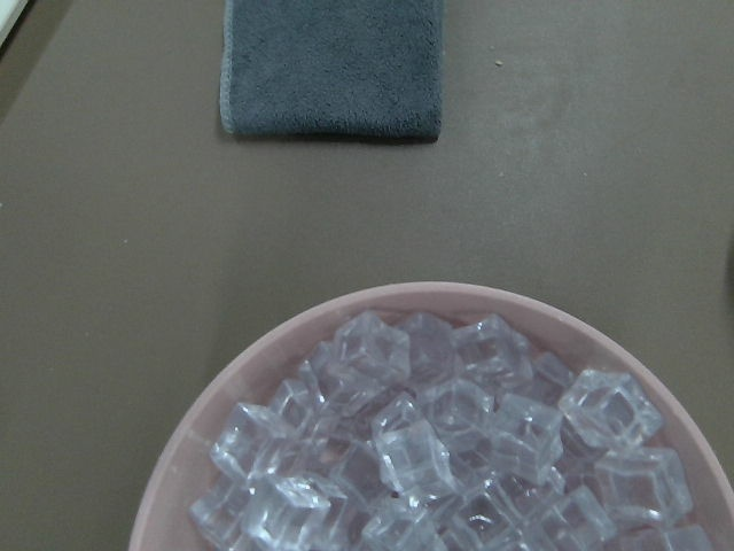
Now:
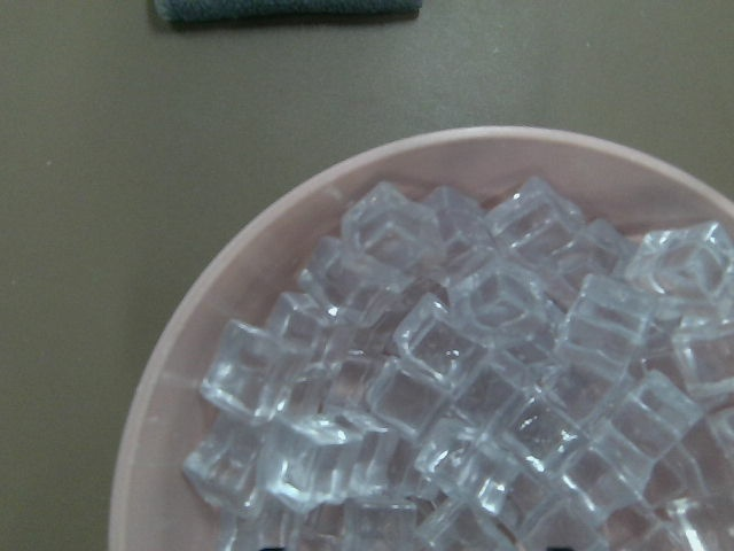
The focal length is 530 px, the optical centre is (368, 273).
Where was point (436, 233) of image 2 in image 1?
[405, 355]
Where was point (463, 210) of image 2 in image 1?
[432, 335]
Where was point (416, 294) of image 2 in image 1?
[389, 397]
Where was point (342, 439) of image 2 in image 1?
[314, 502]
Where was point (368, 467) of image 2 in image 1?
[332, 528]
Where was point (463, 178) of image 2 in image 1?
[433, 310]
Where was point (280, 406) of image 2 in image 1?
[270, 471]
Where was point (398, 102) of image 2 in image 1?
[411, 214]
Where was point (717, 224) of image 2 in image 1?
[629, 376]
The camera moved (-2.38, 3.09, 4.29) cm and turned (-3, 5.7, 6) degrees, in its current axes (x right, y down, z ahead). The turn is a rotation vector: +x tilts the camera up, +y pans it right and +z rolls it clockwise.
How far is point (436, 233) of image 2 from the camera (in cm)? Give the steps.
Same point in image 1: (405, 355)
Lens distortion: small
With the camera's turn undone = (405, 355) rotated by (3, -5.7, -6) degrees = (359, 325)
Shift in y = 325 − 233 = 92 px
Pixels from centre = 325 − 273 = 52 px
Depth = (focal length × move down − pixels from centre × move ahead) ÷ shift = (530 × 3.09 − 52 × 4.29) ÷ 92 = (1637.7 − 223.08) ÷ 92 = 1414.62 ÷ 92 = 15.4 cm
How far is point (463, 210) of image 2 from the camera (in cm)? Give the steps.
Same point in image 1: (432, 335)
Lens distortion: small
With the camera's turn undone = (432, 335) rotated by (3, -5.7, -6) degrees = (383, 302)
Shift in y = 302 − 210 = 92 px
Pixels from centre = 302 − 273 = 29 px
Depth = (focal length × move down − pixels from centre × move ahead) ÷ shift = (530 × 3.09 − 29 × 4.29) ÷ 92 = (1637.7 − 124.41) ÷ 92 = 1513.29 ÷ 92 = 16.4 cm
